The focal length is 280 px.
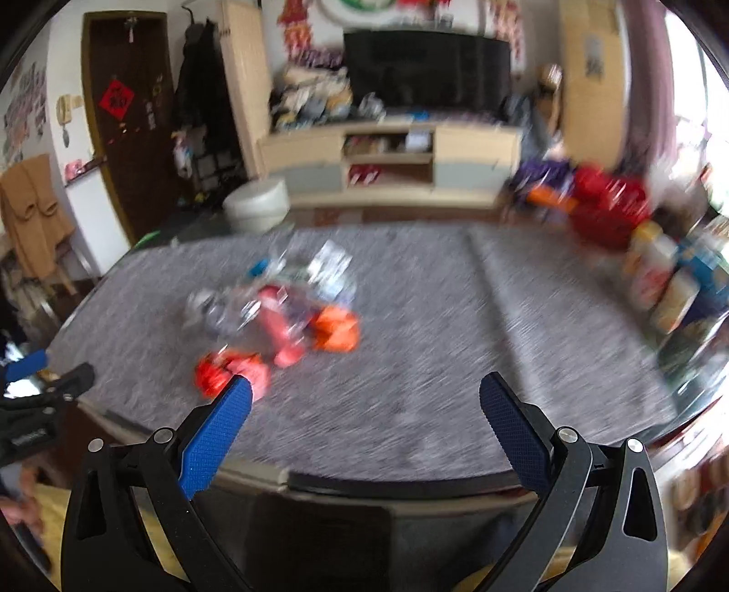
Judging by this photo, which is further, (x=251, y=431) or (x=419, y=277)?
(x=419, y=277)

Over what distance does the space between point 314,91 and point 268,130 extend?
0.380 m

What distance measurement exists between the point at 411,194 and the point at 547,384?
1451mm

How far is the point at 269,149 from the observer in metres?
1.387

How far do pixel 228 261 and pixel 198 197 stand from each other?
1.962m

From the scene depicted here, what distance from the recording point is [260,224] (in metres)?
1.267

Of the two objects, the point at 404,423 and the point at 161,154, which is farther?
the point at 161,154

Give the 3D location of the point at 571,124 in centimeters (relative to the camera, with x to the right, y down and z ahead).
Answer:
(128.6, -108.6, 111.7)

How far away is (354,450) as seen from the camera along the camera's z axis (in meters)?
0.202

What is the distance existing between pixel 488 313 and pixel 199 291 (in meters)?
0.414

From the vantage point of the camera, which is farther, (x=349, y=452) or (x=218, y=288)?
(x=218, y=288)

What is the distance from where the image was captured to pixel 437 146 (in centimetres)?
129.0

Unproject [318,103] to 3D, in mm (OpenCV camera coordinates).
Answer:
(-277, -1200, 1396)

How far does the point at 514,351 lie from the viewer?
0.253m

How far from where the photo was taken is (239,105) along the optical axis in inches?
45.42

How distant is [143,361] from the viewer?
0.925ft

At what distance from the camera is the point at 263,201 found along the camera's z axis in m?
1.207
